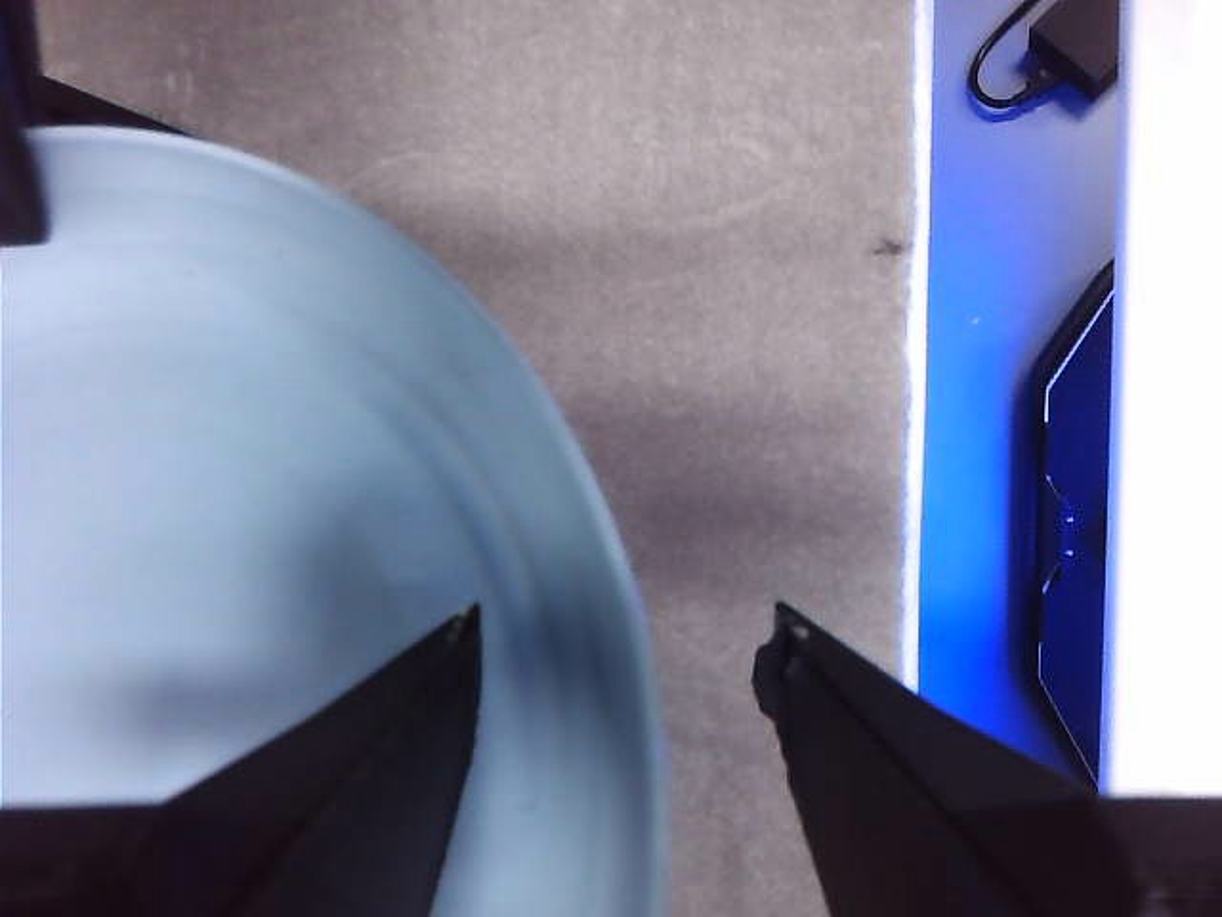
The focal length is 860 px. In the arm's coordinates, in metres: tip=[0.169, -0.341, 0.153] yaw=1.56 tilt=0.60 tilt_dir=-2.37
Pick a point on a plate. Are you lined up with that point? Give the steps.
Plate: pixel (281, 453)
Spot straight below the gripper: (847, 582)
Error right in the image ≈ -0.083 m
Error up in the image ≈ 0.034 m
Image right, in the arm's axes = (cos(yaw), sin(yaw)) = (cos(1.56), sin(1.56)) = (0.011, 1.000)
Image up, in the arm's axes = (-sin(yaw), cos(yaw)) = (-1.000, 0.011)
Move = error right × image right + error up × image up = -0.083 × (0.011, 1.000) + 0.034 × (-1.000, 0.011) = (-0.035, -0.083) m
Goal = tip + move = (0.169, -0.341) + (-0.035, -0.083) = (0.134, -0.424) m
Distance to move = √((-0.035)² + (-0.083)²) = 0.090 m
Lined up (within 0.02 m)? 0.090 ≥ 0.02, so no
